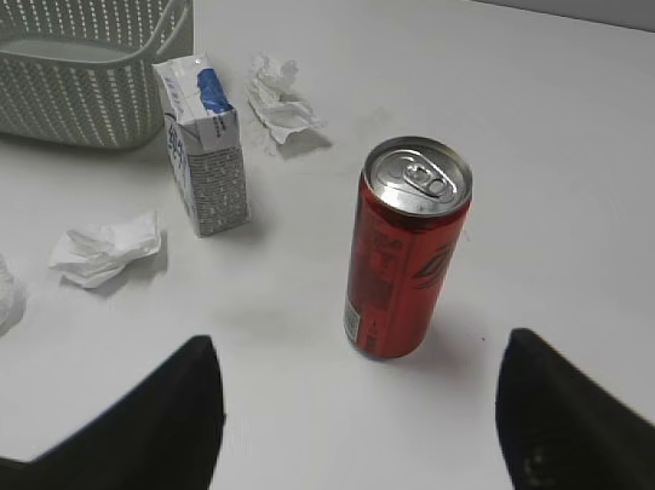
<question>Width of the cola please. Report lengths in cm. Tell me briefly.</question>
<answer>The real-world width of the cola is close to 5.2 cm.</answer>
